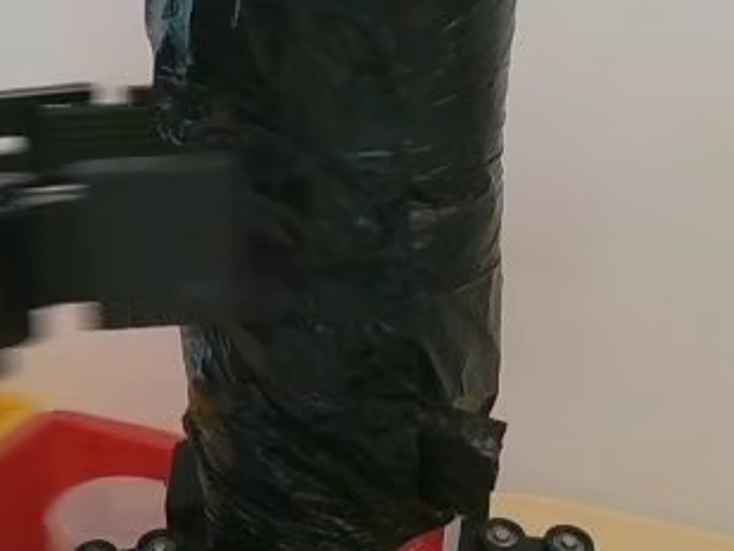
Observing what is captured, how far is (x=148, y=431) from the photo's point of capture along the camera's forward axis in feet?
1.408

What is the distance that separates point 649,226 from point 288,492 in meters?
0.313

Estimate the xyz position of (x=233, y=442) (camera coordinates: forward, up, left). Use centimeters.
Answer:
(13.0, -2.3, 1.9)

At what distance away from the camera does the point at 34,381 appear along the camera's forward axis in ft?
1.756

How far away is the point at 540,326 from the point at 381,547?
1.028 feet

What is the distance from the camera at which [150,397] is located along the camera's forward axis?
512 mm

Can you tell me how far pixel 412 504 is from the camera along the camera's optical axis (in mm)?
131

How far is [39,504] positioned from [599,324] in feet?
0.879

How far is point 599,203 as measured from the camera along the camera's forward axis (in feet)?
1.355

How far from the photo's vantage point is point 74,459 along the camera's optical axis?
16.82 inches

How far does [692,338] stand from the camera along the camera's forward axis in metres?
0.417

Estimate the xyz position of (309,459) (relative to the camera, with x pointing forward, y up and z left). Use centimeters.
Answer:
(12.6, -2.5, 0.8)

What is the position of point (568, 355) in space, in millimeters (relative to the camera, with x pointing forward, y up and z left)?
(436, -36, -90)

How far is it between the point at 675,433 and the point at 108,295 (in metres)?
0.371

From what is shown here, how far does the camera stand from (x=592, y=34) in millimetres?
396

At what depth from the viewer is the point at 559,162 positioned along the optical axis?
413 millimetres
